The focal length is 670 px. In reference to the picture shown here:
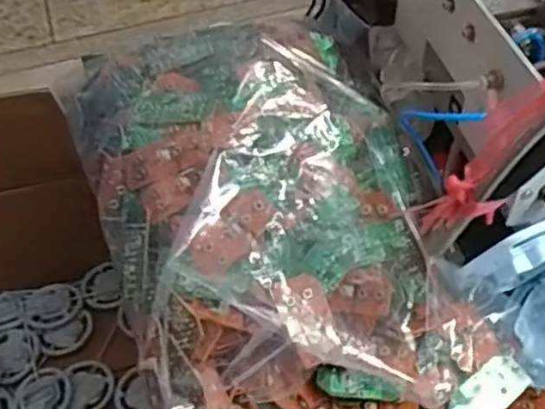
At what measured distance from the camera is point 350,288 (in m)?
0.455

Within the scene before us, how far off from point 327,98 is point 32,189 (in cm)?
83.4

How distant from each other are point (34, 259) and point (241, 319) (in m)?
1.001

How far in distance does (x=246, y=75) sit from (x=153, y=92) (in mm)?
77

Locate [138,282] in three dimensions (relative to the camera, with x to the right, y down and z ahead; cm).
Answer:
(-8.6, 5.1, 46.2)

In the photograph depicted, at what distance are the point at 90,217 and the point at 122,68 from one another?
778 mm

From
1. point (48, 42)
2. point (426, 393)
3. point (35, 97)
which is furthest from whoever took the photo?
point (48, 42)

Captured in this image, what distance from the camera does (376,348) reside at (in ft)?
1.480

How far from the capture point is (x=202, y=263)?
459 mm

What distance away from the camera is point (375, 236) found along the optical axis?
1.522 ft

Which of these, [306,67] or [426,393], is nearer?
[426,393]

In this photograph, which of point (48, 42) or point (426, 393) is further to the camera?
point (48, 42)

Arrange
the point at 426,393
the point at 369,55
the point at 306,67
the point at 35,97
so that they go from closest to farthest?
the point at 426,393
the point at 306,67
the point at 369,55
the point at 35,97

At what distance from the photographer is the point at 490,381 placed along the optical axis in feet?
1.435

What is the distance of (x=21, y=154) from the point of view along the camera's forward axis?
1.141 metres

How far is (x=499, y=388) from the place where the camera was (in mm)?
434

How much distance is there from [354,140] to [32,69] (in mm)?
1471

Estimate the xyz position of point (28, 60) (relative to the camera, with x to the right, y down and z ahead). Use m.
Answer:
(-0.614, -0.370, 1.807)

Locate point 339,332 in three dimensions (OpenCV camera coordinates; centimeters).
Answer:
(4.6, 8.7, 45.3)

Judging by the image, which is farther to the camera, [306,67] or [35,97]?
[35,97]

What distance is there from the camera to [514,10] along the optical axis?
0.431 metres

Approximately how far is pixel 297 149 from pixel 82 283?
1038 mm

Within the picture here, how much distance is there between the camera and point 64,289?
1381mm
